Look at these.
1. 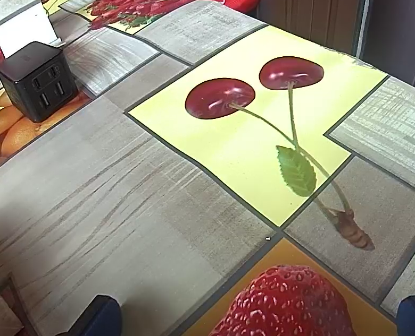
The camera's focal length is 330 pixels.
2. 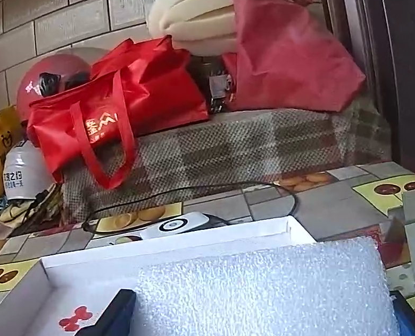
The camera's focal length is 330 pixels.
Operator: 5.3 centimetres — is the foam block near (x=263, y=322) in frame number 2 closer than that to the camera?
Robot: No
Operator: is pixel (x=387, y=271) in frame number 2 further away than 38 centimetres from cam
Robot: No
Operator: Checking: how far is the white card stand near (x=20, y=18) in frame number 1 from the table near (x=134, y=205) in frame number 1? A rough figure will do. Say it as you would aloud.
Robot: Twenty-five centimetres
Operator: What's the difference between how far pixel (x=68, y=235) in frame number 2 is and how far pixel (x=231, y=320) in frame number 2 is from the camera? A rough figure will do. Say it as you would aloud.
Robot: Forty-four centimetres
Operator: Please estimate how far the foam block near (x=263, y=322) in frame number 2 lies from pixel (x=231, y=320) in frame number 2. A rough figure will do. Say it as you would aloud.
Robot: One centimetre
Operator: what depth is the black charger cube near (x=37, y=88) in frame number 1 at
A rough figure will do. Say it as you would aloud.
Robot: Nineteen centimetres
